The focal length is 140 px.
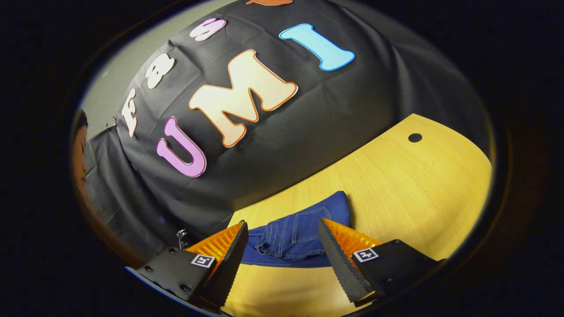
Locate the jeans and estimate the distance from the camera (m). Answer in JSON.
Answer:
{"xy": [299, 235], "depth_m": 0.361}

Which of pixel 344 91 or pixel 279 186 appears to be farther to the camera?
pixel 279 186

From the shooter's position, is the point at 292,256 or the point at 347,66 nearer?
the point at 292,256

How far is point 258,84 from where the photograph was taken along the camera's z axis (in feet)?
1.53

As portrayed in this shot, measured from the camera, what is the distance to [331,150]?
56.8 centimetres

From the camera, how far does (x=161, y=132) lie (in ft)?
1.81

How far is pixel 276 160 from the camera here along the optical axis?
0.61m

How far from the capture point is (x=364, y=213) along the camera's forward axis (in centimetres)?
31.3

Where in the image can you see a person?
(79, 149)

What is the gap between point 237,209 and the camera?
78.5 cm

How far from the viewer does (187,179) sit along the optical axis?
2.227 feet

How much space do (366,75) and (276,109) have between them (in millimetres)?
417

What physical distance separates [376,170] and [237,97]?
596 millimetres

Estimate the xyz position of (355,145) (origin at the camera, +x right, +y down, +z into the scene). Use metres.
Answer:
(0.316, -0.080, 0.548)

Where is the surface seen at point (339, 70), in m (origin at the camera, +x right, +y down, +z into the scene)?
(0.223, -0.399, 0.404)

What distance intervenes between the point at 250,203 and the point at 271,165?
306 millimetres

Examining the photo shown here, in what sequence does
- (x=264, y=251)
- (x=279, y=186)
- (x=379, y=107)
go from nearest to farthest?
(x=264, y=251)
(x=379, y=107)
(x=279, y=186)

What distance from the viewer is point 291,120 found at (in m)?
0.52

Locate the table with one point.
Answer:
[418, 189]

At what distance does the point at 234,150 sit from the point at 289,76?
0.42 meters
